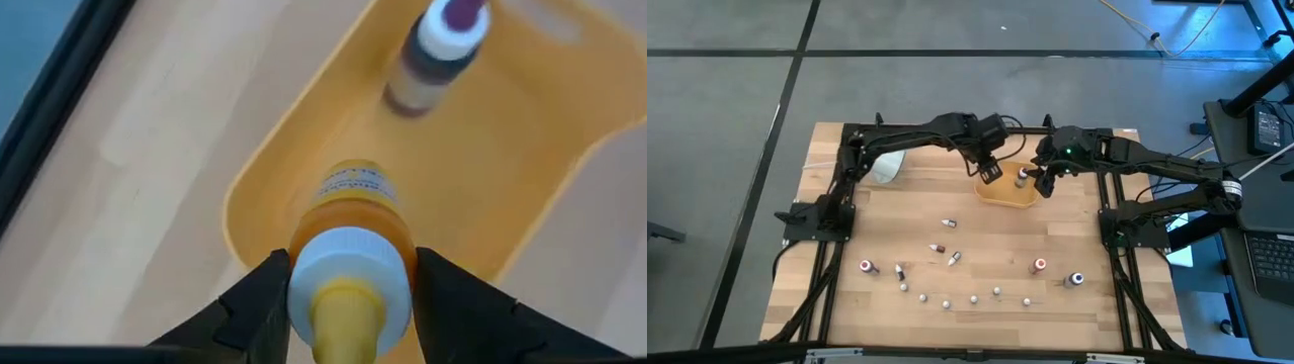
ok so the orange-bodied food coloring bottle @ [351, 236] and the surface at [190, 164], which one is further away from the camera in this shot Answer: The surface at [190, 164].
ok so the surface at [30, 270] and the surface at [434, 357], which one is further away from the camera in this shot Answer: The surface at [30, 270].
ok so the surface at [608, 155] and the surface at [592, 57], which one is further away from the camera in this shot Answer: The surface at [608, 155].
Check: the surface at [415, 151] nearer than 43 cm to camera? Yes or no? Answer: Yes.
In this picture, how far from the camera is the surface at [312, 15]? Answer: 28.3 cm.
